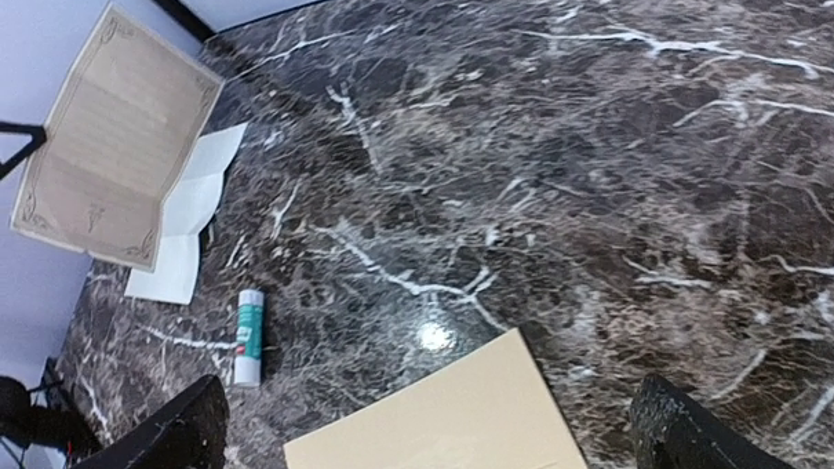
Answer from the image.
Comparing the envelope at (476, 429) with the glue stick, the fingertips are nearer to the envelope.
